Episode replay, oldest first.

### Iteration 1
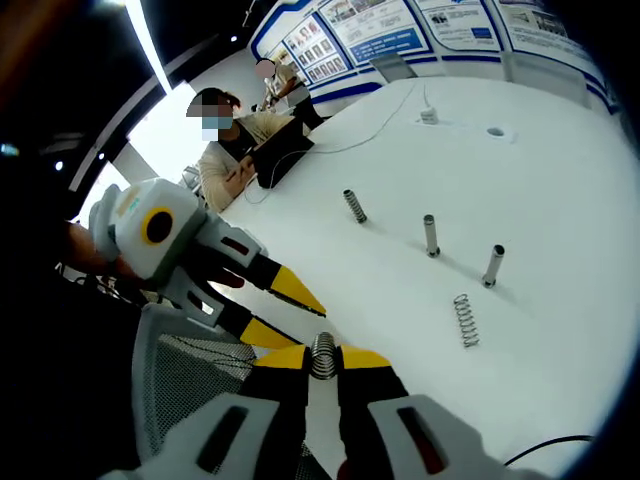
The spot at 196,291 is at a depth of 5.5 inches.

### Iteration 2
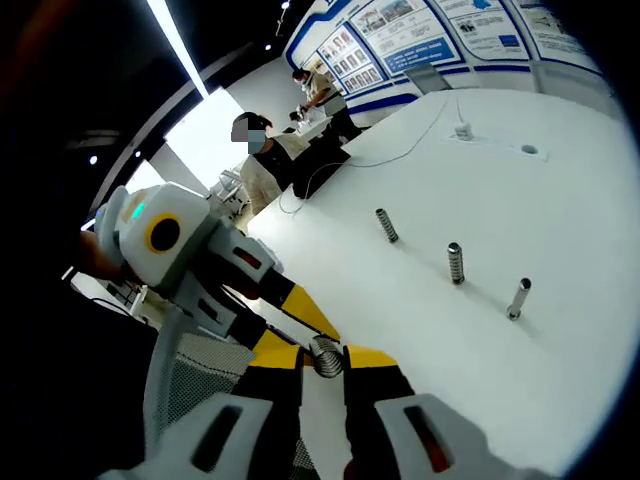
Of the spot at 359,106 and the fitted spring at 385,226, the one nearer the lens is the fitted spring at 385,226.
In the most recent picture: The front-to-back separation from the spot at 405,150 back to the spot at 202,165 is 121.1 inches.
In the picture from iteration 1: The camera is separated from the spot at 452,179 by 10.8 inches.
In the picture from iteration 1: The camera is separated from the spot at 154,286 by 5.0 inches.
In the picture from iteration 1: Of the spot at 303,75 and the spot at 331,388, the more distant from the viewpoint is the spot at 303,75.
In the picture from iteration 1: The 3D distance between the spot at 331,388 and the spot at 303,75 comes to 158.2 inches.
